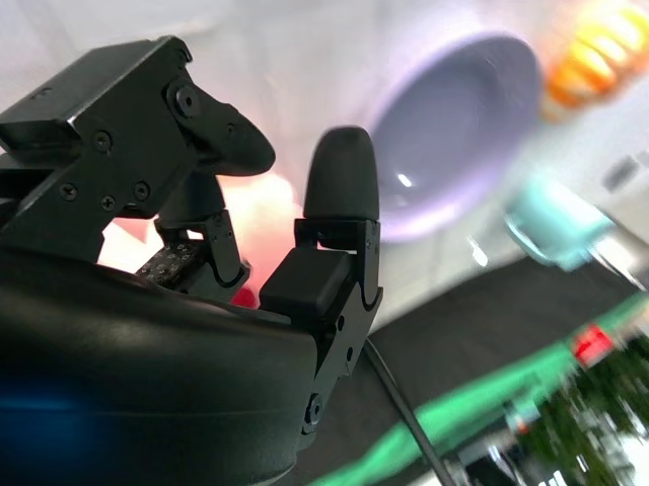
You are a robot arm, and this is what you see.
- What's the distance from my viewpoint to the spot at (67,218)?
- It's 6.6 cm away.
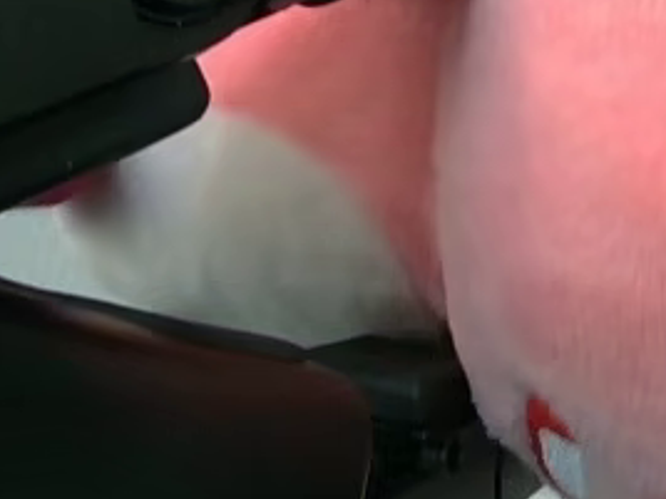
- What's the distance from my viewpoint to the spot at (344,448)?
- It's 8.6 cm away.
